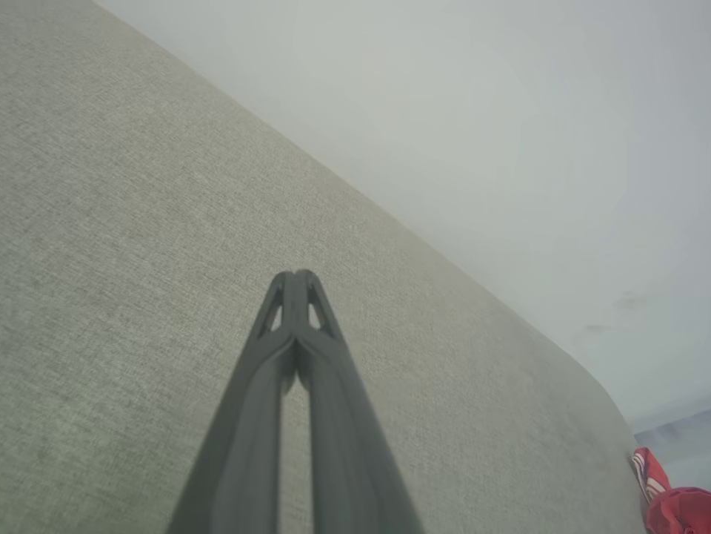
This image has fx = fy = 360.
Input: How much distance lies between pixel 138,54 and pixel 599,306, point to point? Measure in mm. Answer in JSON.
Output: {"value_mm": 919}
Input: what depth is pixel 552,173 at
Measure in mm. Answer in JSON.
Output: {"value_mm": 637}
Input: Give me the range from the camera to pixel 138,54. Measure in mm. Answer in JSON.
Output: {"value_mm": 315}
Input: How far does the camera sit from pixel 599,306? Measure in mm. Answer in JSON.
Output: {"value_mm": 816}
